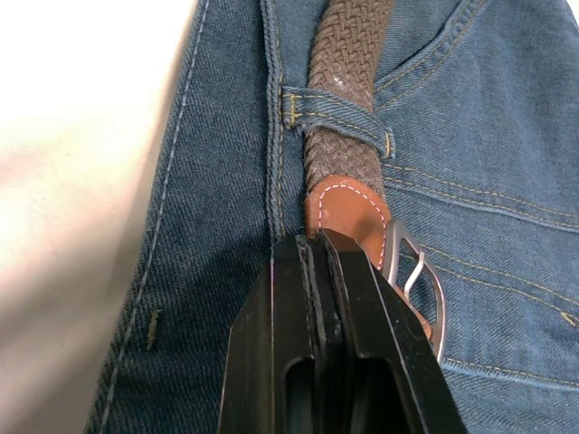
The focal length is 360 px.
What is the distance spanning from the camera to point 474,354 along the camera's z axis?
12.5 centimetres

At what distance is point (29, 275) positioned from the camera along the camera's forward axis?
9.0cm

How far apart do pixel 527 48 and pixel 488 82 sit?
0.044m

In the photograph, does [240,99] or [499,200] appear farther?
[499,200]

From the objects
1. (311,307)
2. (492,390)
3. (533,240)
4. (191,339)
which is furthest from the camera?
(533,240)

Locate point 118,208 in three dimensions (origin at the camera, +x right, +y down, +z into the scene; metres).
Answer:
(-0.049, -0.001, 0.101)

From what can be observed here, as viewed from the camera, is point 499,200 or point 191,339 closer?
point 191,339

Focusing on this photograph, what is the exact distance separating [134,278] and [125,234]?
1.8cm

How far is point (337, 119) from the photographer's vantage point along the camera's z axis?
112 millimetres

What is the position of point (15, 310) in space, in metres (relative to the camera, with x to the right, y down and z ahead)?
(-0.068, 0.024, 0.088)

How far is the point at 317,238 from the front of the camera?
0.094m

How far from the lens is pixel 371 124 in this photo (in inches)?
4.78

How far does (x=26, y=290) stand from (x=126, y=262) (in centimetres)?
2.4

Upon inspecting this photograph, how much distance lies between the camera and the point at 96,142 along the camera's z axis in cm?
10.2

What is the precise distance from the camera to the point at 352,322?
0.194 feet

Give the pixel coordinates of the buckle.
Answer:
(419, 281)

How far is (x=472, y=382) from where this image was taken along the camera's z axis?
0.123 m
